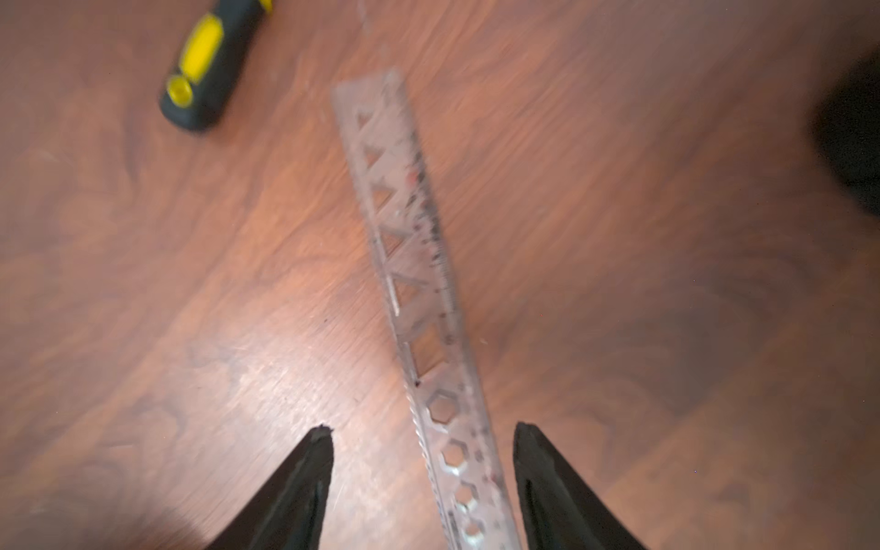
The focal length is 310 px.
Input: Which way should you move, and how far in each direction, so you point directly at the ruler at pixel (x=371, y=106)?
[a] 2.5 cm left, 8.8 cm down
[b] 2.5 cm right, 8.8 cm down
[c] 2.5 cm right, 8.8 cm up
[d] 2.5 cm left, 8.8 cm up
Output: [d] 2.5 cm left, 8.8 cm up
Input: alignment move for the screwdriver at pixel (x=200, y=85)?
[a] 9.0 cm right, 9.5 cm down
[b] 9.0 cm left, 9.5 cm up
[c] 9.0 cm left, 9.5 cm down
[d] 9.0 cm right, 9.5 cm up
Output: [b] 9.0 cm left, 9.5 cm up
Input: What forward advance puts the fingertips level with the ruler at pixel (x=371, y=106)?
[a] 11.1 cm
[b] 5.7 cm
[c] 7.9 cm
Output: [c] 7.9 cm
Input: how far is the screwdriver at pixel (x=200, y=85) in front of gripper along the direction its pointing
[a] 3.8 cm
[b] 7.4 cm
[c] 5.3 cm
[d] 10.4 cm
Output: [b] 7.4 cm
